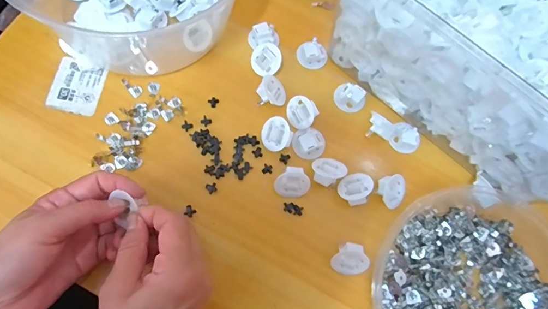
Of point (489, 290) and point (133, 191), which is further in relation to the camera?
point (489, 290)

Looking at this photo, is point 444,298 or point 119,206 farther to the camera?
point 444,298

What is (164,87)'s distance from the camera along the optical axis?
378 mm

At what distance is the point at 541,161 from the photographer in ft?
0.99

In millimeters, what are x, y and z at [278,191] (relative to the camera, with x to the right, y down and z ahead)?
(4, 35, 350)

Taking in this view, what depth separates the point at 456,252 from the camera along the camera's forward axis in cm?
34.8

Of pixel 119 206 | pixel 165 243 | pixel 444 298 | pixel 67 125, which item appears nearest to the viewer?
pixel 165 243

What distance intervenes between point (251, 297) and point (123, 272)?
0.12m

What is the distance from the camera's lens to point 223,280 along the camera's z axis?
330 millimetres

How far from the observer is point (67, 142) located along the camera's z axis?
0.36m

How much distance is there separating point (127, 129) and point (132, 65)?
0.07 m

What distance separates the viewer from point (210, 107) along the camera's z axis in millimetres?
375

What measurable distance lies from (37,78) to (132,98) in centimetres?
9.8

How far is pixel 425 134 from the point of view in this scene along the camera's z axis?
38.3 centimetres

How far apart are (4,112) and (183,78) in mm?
178

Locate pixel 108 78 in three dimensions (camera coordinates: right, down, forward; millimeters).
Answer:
(-167, -76, 372)

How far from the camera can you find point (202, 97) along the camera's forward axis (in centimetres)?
37.9

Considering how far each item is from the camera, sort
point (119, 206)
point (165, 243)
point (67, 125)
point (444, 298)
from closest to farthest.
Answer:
point (165, 243) < point (119, 206) < point (444, 298) < point (67, 125)

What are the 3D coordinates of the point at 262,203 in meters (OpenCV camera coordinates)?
(-0.011, 0.047, 0.354)

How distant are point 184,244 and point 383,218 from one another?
191mm

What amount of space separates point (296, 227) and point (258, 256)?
4.4 cm

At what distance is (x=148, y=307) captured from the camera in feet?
0.76

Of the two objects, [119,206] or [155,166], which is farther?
[155,166]
